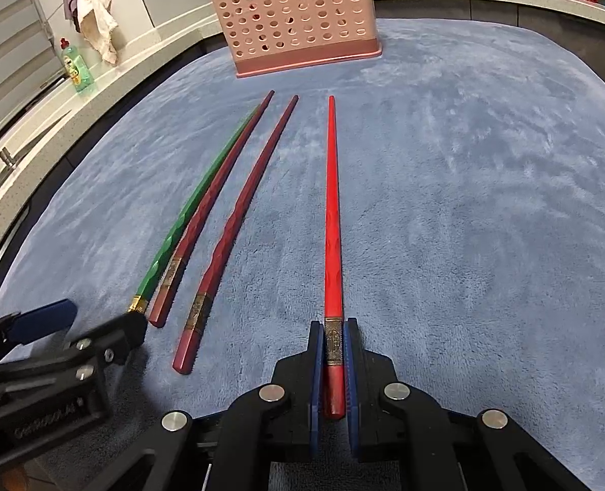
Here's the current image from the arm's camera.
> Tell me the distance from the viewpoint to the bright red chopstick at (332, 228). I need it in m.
0.156
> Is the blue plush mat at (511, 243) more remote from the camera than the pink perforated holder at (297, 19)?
No
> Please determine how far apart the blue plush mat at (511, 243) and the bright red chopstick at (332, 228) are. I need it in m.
0.089
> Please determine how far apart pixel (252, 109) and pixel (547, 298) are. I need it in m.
0.278
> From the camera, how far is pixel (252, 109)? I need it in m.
0.278
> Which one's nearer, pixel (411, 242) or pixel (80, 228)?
pixel (411, 242)
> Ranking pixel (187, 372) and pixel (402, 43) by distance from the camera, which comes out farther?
pixel (402, 43)
